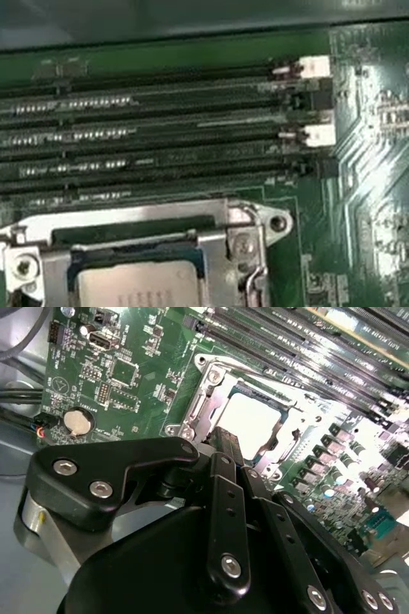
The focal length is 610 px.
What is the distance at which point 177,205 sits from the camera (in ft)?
0.66

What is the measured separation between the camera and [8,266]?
0.638ft

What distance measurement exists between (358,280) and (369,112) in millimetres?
56

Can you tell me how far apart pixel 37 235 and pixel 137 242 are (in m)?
0.03

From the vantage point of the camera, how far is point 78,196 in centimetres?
19.7

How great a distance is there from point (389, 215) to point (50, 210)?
0.11 metres

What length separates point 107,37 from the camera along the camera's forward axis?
18.7cm

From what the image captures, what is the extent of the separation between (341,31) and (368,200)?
0.188ft

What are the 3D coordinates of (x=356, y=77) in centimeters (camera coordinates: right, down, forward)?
(5.1, -2.6, 20.3)

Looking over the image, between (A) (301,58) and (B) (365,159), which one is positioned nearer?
(A) (301,58)

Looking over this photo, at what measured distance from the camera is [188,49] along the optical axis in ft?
0.64

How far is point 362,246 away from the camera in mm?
208

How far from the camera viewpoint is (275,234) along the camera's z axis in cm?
20.4

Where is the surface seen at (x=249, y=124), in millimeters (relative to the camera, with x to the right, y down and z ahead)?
(15, -10, 198)

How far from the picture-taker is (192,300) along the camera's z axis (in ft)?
0.65

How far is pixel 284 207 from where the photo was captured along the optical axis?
0.672 ft

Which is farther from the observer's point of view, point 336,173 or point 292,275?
point 292,275

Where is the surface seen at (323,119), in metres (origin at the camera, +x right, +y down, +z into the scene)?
(0.036, -0.011, 0.188)

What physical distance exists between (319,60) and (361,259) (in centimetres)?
7.0

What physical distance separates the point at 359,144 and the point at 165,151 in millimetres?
65
